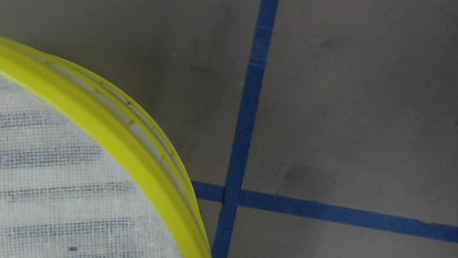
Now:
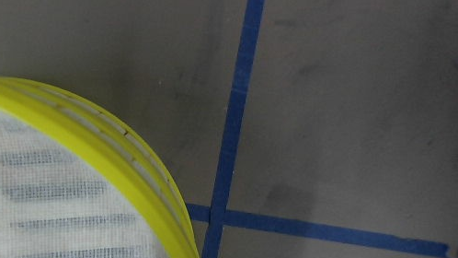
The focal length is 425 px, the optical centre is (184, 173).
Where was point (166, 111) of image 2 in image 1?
[179, 85]
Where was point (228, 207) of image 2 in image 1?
[243, 187]
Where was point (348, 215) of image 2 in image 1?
[369, 197]
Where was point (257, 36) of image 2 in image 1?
[277, 7]
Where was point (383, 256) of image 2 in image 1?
[407, 242]
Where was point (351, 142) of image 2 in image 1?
[375, 120]
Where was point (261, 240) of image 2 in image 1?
[277, 222]
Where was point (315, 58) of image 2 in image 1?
[338, 31]
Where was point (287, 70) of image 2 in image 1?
[308, 43]
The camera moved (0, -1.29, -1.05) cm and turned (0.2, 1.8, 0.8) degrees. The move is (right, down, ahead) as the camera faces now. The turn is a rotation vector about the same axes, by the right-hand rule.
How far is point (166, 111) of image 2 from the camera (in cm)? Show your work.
Same point in image 1: (179, 85)
Lens distortion: small
Corrected for the turn = (179, 85) rotated by (-0.2, -1.8, -0.8) degrees = (164, 87)
Parallax in y = 87 - 111 = -24 px
Pixels from centre = 87 - 173 = -86 px
Depth = (focal length × move down - pixels from centre × move ahead) / parallax = (425 × (-1.29) - (-86) × (-1.05)) / (-24) = (-548.25 - 90.3) / (-24) = -638.55 / (-24) = 26.6 cm
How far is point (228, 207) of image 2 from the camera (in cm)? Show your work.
Same point in image 1: (243, 187)
Lens distortion: small
Corrected for the turn = (243, 187) rotated by (-0.2, -1.8, -0.8) degrees = (230, 188)
Parallax in y = 188 - 207 = -19 px
Pixels from centre = 188 - 173 = 15 px
Depth = (focal length × move down - pixels from centre × move ahead) / parallax = (425 × (-1.29) - 15 × (-1.05)) / (-19) = (-548.25 - (-15.75)) / (-19) = -532.5 / (-19) = 28.0 cm
